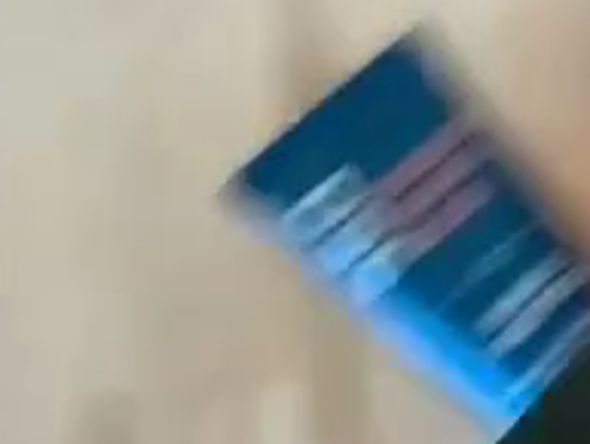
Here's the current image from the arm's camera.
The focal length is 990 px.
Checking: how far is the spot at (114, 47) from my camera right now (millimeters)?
195 mm
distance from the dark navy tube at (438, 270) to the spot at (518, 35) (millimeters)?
55 mm
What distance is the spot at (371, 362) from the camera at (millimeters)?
192 mm
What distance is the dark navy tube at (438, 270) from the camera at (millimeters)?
180 mm
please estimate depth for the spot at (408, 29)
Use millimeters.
199 mm
